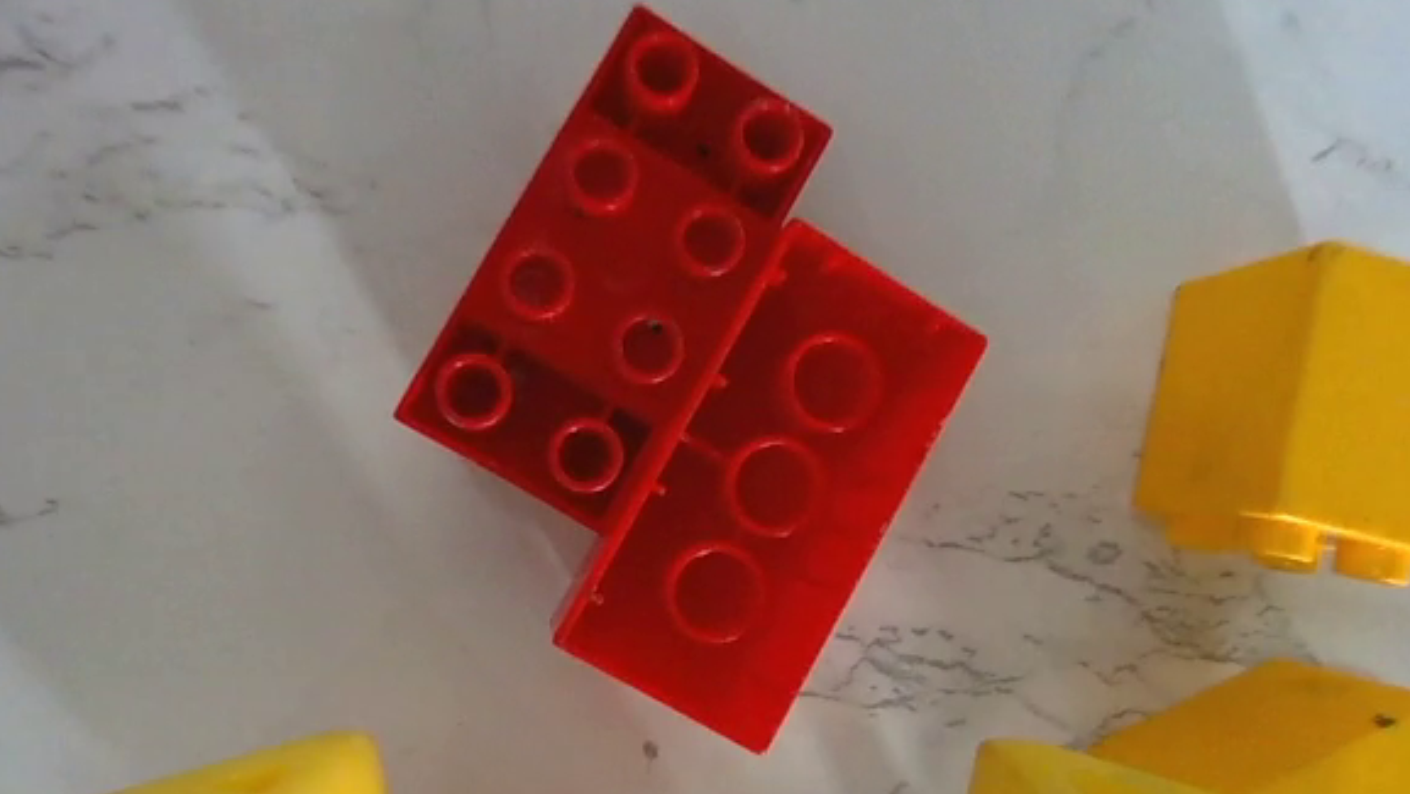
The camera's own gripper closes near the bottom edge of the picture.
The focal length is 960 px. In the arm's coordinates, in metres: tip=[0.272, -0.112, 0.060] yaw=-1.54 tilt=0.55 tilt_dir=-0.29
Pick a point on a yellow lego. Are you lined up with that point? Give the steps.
Yellow lego: at (1298, 431)
Where the gripper would land: (617, 683)
Gap right in the image ≈ 0.087 m
Gap up in the image ≈ 0.038 m
Image right, in the arm's axes = (cos(yaw), sin(yaw)) = (cos(-1.54), sin(-1.54)) = (0.031, -1.000)
Image up, in the arm's axes = (-sin(yaw), cos(yaw)) = (1.000, 0.031)
Move = gap right × image right + gap up × image up = 0.087 × (0.031, -1.000) + 0.038 × (1.000, 0.031) = (0.041, -0.086) m
Target = tip + move = (0.272, -0.112) + (0.041, -0.086) = (0.313, -0.198) m
Distance to move = √(0.041² + (-0.086)²) = 0.095 m
Lined up (within 0.02 m)? 0.095 ≥ 0.02, so no
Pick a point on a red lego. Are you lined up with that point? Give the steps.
Red lego: at (707, 602)
Where the gripper would land: (617, 683)
Gap right in the image ≈ 0.009 m
Gap up in the image ≈ 0.015 m
Image right, in the arm's axes = (cos(yaw), sin(yaw)) = (cos(-1.54), sin(-1.54)) = (0.031, -1.000)
Image up, in the arm's axes = (-sin(yaw), cos(yaw)) = (1.000, 0.031)
Move = gap right × image right + gap up × image up = 0.009 × (0.031, -1.000) + 0.015 × (1.000, 0.031) = (0.015, -0.009) m
Target = tip + move = (0.272, -0.112) + (0.015, -0.009) = (0.287, -0.121) m
Distance to move = √(0.015² + (-0.009)²) = 0.017 m
Lined up (within 0.02 m)? 0.017 < 0.02, so yes
